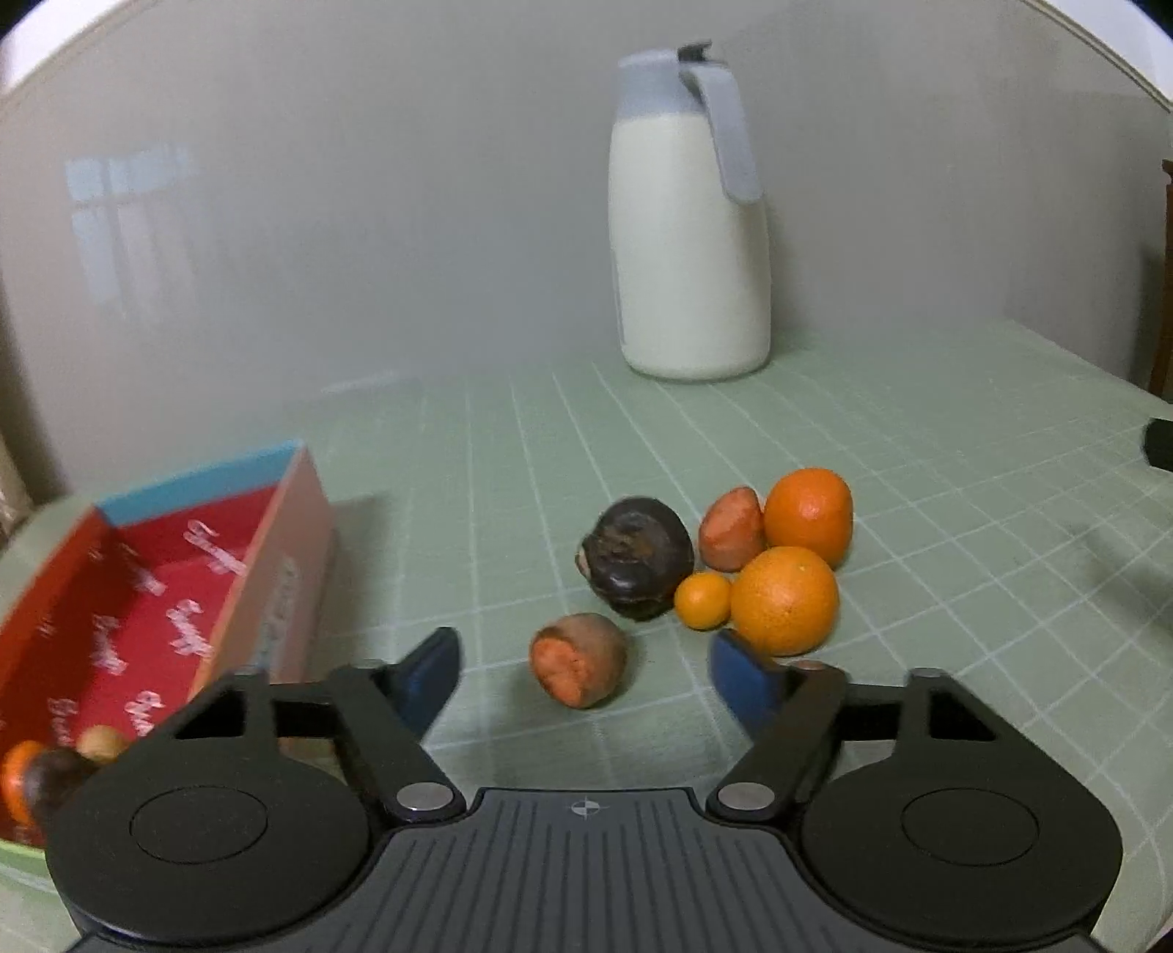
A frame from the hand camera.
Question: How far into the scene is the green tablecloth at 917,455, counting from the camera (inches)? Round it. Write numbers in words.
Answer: Twelve inches.

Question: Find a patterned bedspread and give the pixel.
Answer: Not in the image.

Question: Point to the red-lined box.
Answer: 294,528

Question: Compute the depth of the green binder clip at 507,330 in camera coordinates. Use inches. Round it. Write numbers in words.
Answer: Not visible.

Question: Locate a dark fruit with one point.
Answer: 636,558

